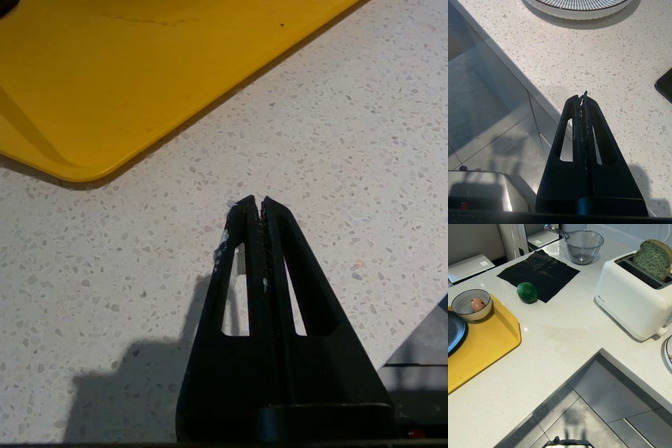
camera-to-yellow tray at (x=84, y=95) distance (inches):
10.2
farthest of the point at (x=9, y=141) and the point at (x=409, y=43):
point at (x=409, y=43)
the point at (x=147, y=141) camera range (inches):
9.1
the point at (x=113, y=306) camera distance (inches):
8.0
depth order the point at (x=266, y=30) vs the point at (x=431, y=229) - farther:
point at (x=266, y=30)
camera-to-point at (x=407, y=193) distance (inches):
9.2
